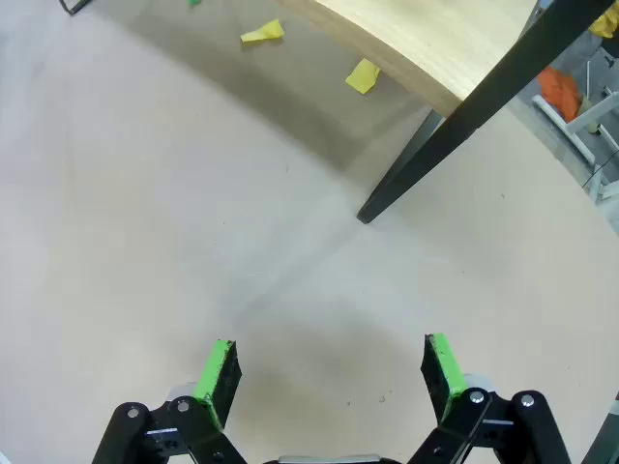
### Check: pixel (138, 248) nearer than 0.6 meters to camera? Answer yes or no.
Yes.

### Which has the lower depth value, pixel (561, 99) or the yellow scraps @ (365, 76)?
The yellow scraps @ (365, 76).

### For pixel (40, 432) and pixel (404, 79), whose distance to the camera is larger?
Pixel (40, 432).

